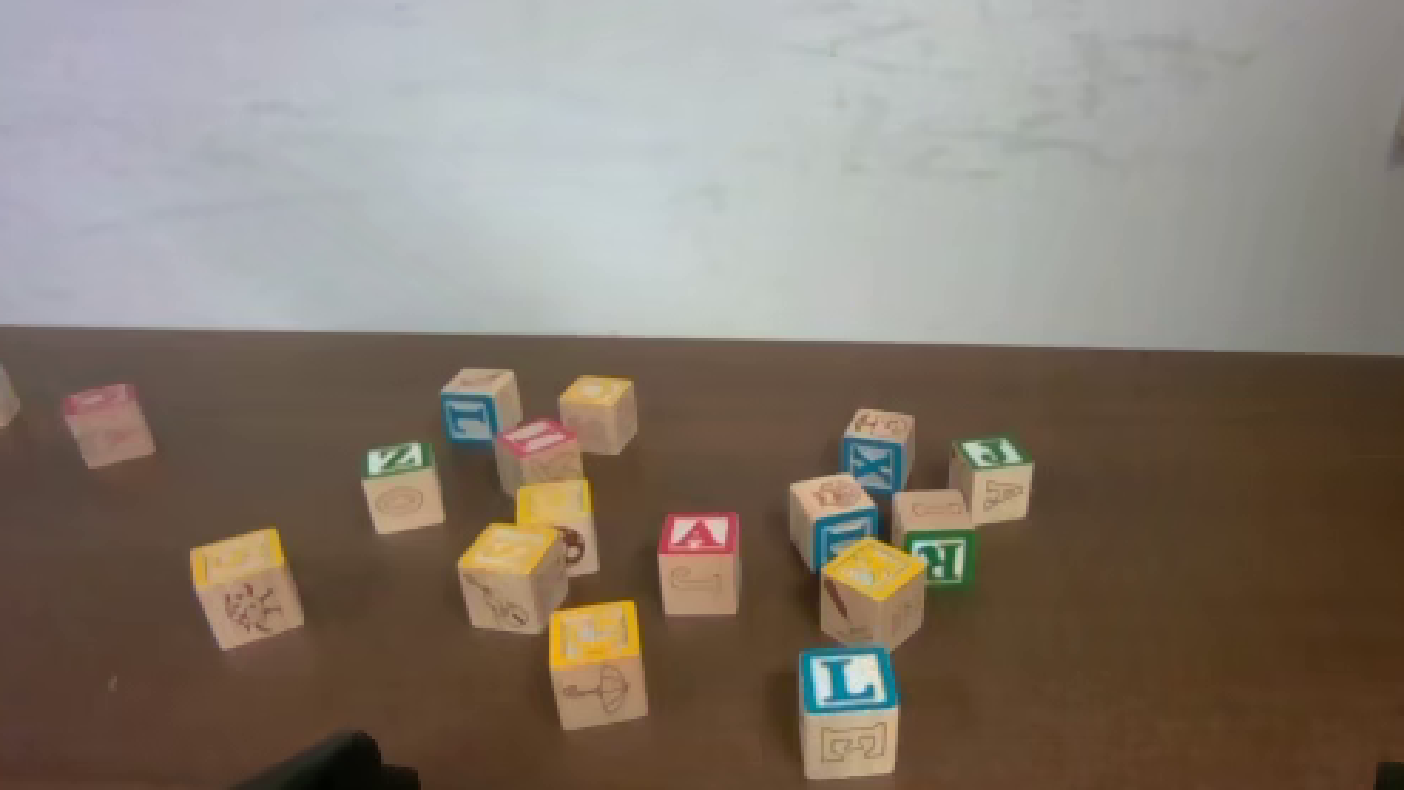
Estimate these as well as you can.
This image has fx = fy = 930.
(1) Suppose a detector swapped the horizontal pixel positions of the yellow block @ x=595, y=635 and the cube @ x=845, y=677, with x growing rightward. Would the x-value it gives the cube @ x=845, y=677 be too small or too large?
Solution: too small
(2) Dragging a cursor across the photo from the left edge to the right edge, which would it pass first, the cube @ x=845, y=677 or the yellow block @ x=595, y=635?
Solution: the yellow block
